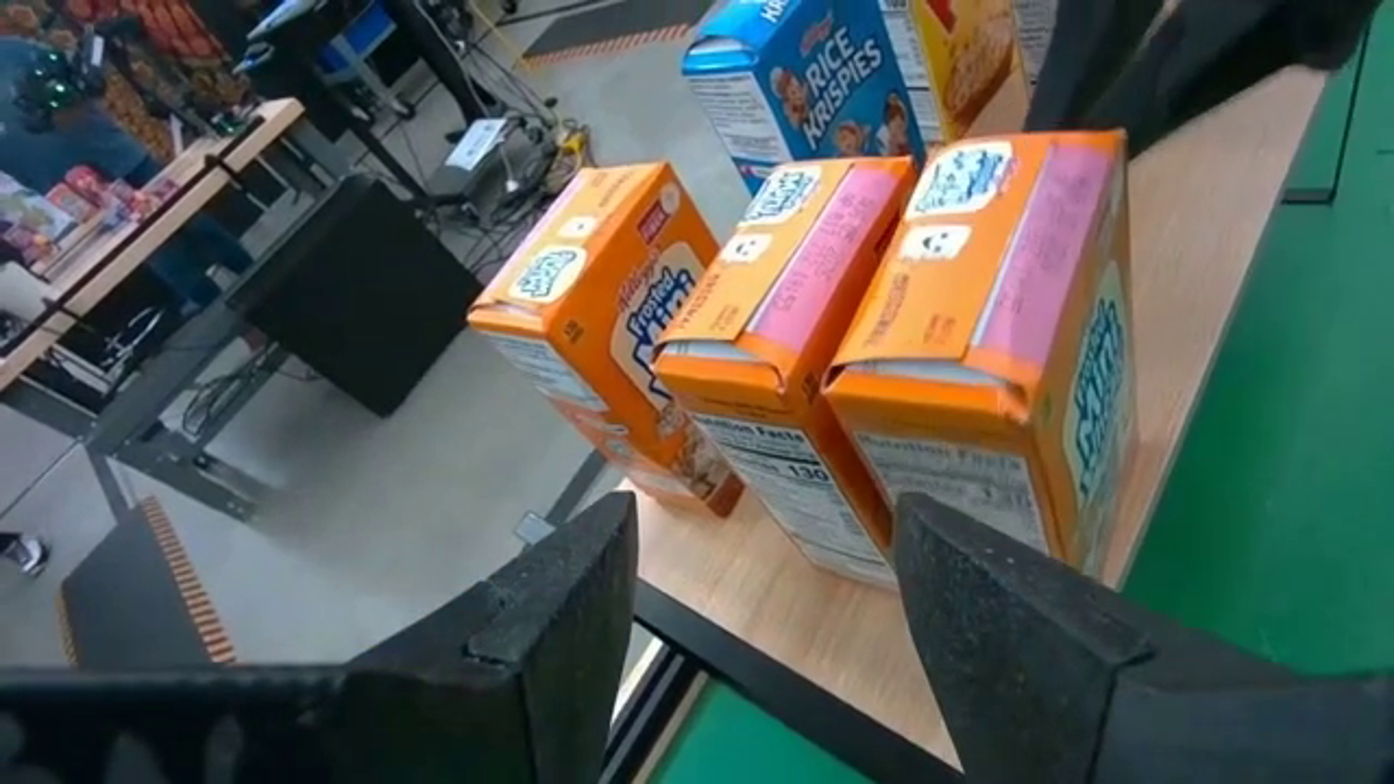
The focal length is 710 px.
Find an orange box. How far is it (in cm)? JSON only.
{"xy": [752, 338], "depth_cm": 15.2}
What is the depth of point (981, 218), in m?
0.142
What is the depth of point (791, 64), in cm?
25.8
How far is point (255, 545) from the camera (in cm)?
230.8
